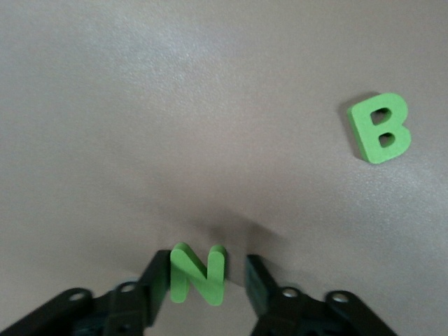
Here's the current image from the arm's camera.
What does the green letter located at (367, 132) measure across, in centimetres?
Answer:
Roughly 2.3cm.
